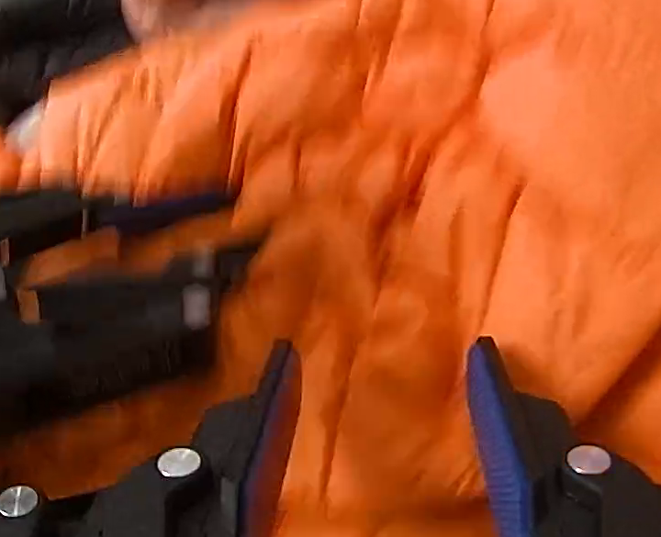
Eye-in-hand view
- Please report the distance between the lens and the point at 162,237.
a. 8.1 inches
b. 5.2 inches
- a
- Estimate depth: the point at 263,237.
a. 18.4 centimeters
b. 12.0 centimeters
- a
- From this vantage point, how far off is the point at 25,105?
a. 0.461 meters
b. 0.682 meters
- a
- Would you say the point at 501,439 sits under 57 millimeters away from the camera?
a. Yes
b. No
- b
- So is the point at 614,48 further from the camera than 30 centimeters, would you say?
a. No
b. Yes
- a
